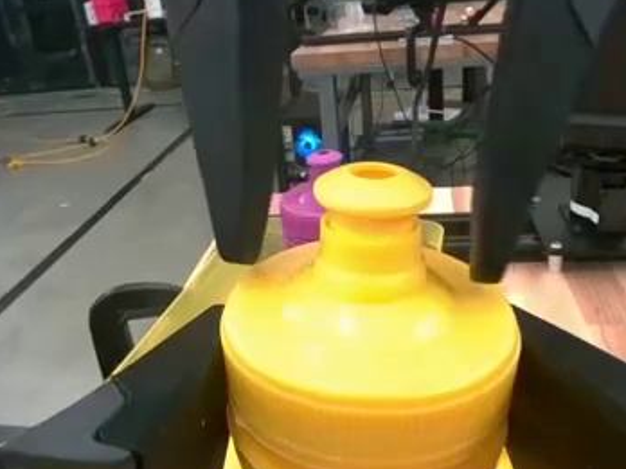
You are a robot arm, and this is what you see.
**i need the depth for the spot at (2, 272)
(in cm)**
256.8 cm

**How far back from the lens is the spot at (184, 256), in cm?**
248.6 cm

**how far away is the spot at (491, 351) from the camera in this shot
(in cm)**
7.9 cm

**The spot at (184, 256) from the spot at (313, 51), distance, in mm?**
1127 mm

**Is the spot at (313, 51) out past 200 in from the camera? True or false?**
false

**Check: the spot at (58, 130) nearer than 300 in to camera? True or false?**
true

